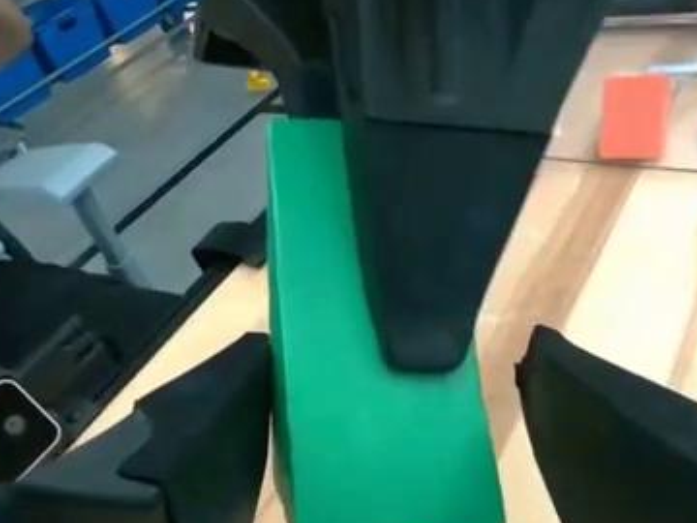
Suppose the orange block at [636, 92] and the green block at [386, 456] switched positions. On which side of the green block at [386, 456] would the orange block at [636, 92] then be, right or left? left
Suppose a tracker confused the two and placed the green block at [386, 456] at the orange block at [636, 92]'s location. In the image, is its error toward the right or left? right
Someone says the orange block at [636, 92] is farther from the camera than the green block at [386, 456]. Are they right? yes
